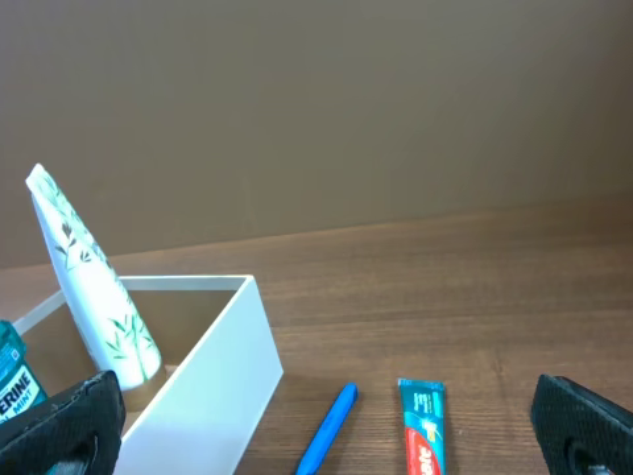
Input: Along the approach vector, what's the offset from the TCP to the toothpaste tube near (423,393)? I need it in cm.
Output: Approx. 16.9 cm.
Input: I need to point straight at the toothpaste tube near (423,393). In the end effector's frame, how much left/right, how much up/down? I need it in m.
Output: Move the gripper 0.062 m right and 0.167 m down.
